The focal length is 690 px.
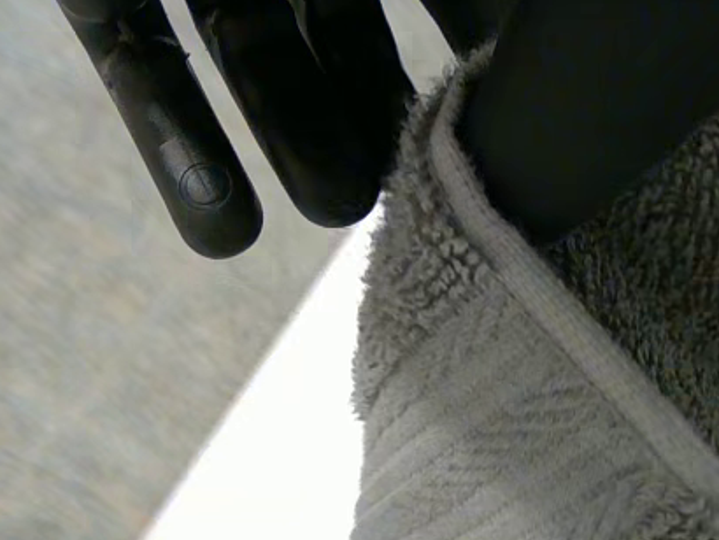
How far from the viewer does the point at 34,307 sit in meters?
0.642

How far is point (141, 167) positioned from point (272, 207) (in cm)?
12.8

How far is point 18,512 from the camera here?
2.196 feet

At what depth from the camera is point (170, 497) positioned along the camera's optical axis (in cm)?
70.8

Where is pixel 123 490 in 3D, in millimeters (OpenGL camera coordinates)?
(-227, -213, -696)

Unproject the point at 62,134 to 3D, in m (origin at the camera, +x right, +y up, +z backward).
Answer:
(-0.262, 0.121, -0.624)

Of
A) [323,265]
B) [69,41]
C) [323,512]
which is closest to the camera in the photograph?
[323,512]

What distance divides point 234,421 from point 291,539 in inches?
8.81

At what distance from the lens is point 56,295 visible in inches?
25.41

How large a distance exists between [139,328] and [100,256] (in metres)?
0.077

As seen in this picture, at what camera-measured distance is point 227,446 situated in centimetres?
66.5

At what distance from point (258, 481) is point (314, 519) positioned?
11.3cm

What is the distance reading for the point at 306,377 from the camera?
60.5 centimetres

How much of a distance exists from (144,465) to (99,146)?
31.0 cm

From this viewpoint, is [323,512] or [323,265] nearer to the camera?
[323,512]

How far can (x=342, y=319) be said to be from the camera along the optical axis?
608 millimetres

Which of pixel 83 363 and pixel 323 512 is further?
pixel 83 363

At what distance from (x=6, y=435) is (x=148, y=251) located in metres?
0.206

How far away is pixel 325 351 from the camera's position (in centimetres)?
60.1

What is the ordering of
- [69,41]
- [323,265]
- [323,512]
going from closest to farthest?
[323,512], [69,41], [323,265]

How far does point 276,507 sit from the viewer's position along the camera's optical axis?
52.0cm

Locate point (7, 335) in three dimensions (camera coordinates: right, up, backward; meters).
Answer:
(-0.311, -0.058, -0.639)
